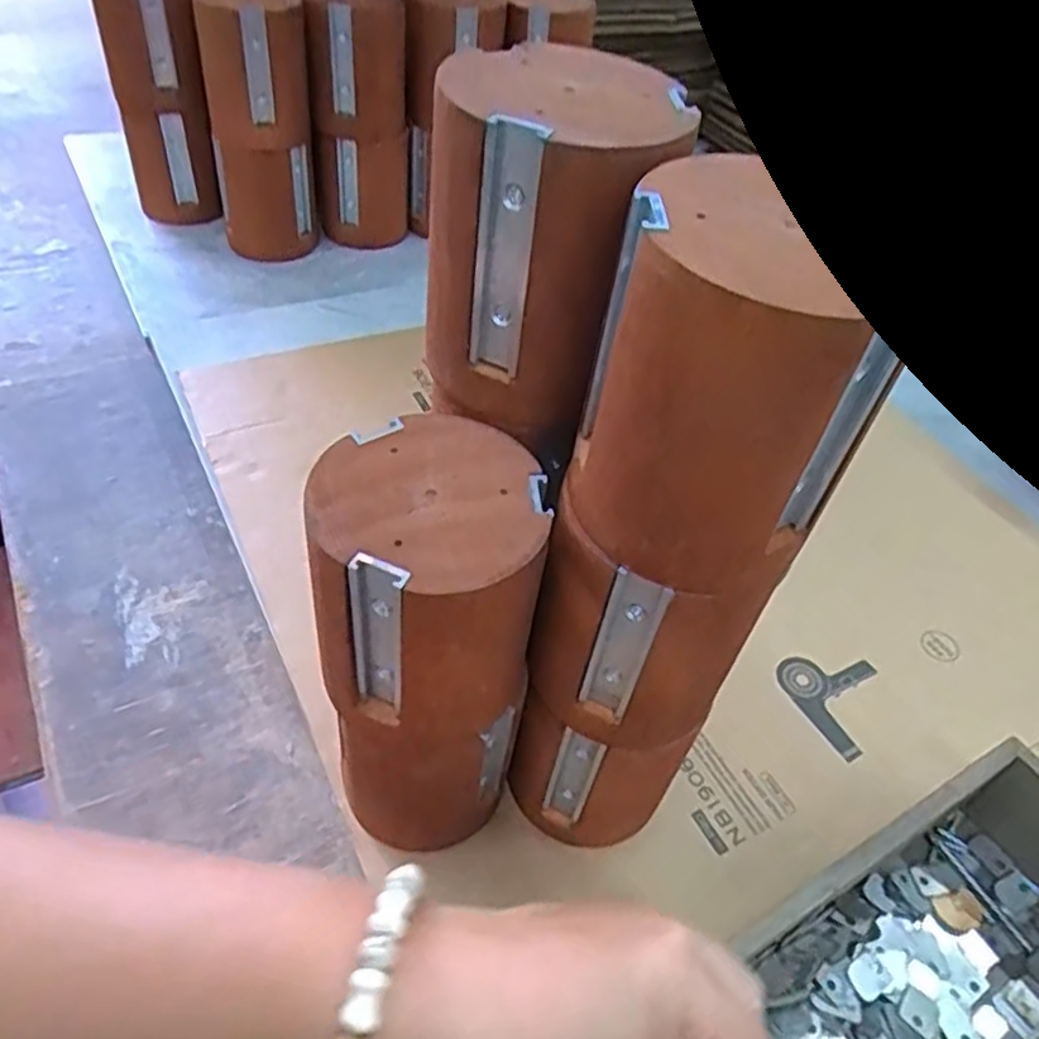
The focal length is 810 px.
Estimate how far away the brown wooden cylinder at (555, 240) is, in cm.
27.2
